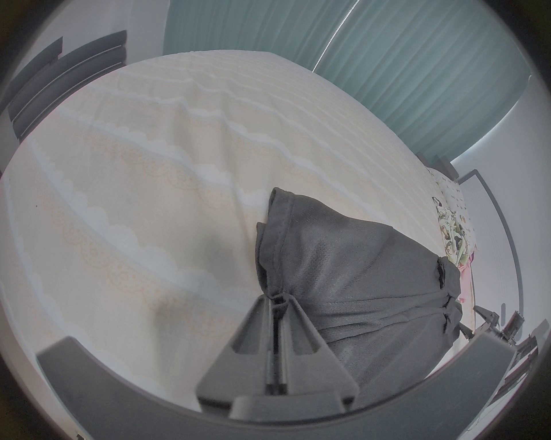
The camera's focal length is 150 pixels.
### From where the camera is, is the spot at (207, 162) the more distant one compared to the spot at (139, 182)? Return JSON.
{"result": true}

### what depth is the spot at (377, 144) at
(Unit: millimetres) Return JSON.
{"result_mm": 366}

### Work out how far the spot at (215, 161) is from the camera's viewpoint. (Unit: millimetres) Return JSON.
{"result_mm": 121}

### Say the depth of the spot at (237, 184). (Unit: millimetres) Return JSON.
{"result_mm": 120}

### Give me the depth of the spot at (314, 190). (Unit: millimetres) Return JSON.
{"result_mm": 151}

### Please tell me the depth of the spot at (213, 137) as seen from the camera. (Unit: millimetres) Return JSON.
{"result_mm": 132}

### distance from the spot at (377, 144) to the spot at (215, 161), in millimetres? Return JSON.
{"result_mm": 474}

